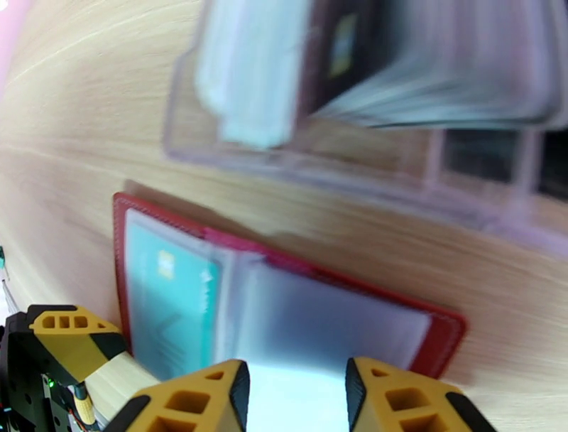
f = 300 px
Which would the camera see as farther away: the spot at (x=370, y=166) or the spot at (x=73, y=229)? The spot at (x=73, y=229)
